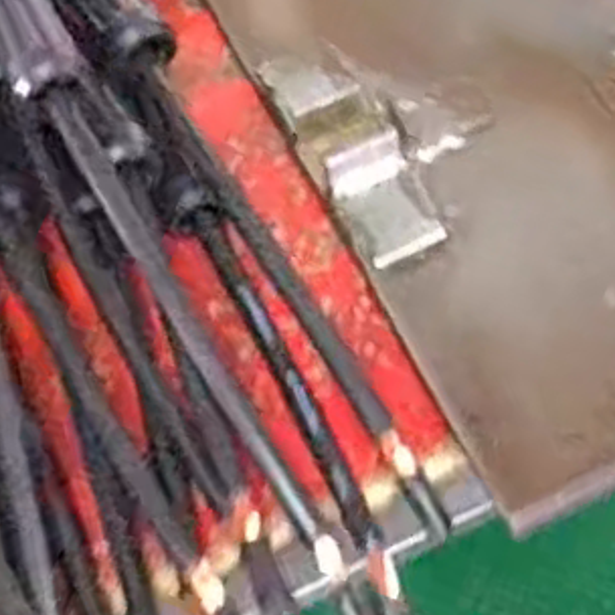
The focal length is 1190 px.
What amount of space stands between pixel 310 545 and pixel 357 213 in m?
0.12

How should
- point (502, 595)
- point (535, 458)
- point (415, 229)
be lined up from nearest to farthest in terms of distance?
1. point (535, 458)
2. point (415, 229)
3. point (502, 595)

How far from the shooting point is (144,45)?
43.7 centimetres

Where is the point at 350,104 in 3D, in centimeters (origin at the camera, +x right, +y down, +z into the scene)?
(1.7, -7.7, 45.3)

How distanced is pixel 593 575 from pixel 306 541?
81.3 cm

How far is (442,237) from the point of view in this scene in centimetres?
42.7

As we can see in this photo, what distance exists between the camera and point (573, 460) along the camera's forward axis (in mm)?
379

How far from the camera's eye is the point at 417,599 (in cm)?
113.0

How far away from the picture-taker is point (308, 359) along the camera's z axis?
426mm

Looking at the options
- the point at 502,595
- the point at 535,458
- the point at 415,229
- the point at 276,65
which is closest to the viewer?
the point at 535,458

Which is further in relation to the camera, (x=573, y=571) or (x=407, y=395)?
(x=573, y=571)

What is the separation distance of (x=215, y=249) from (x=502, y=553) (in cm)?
78.9

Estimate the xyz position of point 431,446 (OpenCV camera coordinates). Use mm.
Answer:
(43, 48, 408)

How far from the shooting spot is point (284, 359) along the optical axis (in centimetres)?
42.1

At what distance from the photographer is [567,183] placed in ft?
1.41

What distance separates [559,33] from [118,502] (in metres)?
0.24

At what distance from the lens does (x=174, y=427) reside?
41.0 centimetres

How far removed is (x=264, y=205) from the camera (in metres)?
0.47

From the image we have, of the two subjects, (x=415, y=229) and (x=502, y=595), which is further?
(x=502, y=595)

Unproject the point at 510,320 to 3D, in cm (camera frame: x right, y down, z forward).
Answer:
(7.1, 0.5, 40.9)

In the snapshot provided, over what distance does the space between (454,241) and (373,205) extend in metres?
0.03

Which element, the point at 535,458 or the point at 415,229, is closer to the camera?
the point at 535,458
